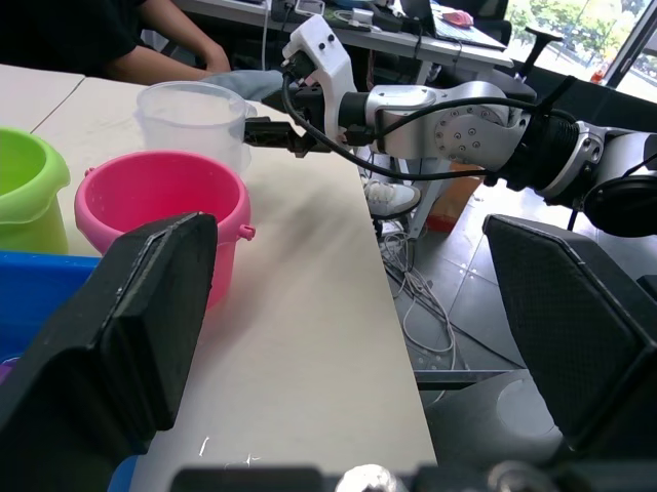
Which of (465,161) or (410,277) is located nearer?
(465,161)

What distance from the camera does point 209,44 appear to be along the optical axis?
0.95 meters

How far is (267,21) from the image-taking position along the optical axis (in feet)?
3.12

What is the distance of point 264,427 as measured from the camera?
0.855 feet

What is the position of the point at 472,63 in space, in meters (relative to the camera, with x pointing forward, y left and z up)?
(1.022, -0.368, 0.467)

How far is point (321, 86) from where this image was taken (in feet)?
1.15

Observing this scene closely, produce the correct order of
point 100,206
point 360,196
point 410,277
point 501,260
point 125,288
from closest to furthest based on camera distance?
point 125,288
point 501,260
point 100,206
point 360,196
point 410,277

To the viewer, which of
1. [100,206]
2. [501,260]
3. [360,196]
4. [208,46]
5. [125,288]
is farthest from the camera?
[208,46]

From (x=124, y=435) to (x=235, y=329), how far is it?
0.836ft

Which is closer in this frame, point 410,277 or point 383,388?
point 383,388

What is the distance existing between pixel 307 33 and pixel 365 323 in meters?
0.25

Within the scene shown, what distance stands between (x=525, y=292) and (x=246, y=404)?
23.3cm

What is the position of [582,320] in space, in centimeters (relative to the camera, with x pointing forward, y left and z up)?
(6.5, -4.1, -1.2)

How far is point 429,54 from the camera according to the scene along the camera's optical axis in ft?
3.31

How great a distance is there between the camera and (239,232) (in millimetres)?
260

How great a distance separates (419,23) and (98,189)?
99.6cm

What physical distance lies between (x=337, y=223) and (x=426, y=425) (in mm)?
235

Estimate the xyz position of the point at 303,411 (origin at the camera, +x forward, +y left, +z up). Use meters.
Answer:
(0.274, 0.017, -0.113)

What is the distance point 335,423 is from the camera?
0.27 meters

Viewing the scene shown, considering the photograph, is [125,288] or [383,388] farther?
[383,388]

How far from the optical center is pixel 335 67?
343mm

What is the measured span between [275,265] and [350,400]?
0.14 meters

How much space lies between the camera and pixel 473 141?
1.113ft
